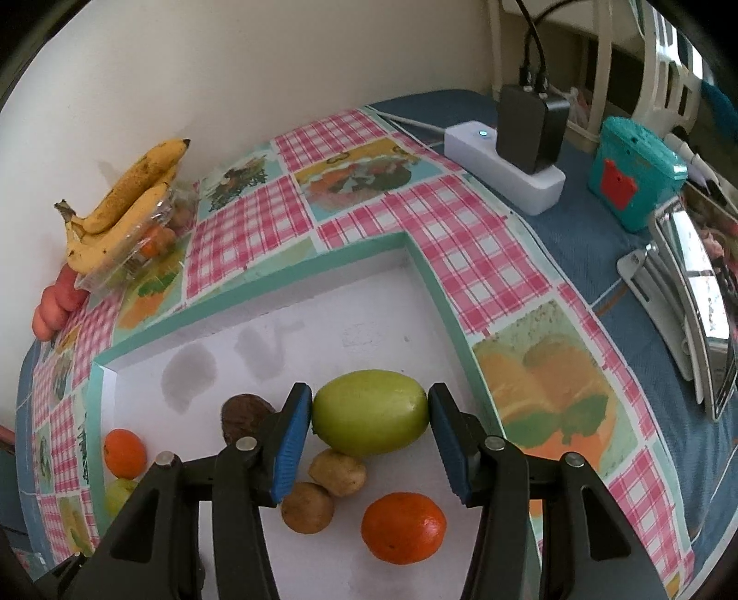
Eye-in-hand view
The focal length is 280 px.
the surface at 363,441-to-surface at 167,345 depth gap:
8 centimetres
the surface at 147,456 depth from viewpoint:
15 centimetres
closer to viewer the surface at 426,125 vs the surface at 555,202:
The surface at 555,202
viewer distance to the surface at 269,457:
7 centimetres
